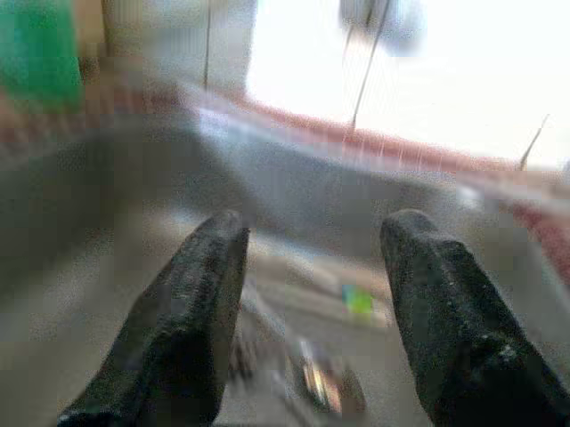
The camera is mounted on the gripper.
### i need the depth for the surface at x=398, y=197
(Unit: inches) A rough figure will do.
roughly 14 in

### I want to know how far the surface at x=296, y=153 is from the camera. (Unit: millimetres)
roughly 352 mm

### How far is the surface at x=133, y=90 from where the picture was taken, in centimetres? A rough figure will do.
roughly 38 cm

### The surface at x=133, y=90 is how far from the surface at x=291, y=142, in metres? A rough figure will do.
roughly 0.18 m

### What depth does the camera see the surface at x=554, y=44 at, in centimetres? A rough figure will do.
roughly 34 cm

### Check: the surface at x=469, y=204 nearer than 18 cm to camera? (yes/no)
no

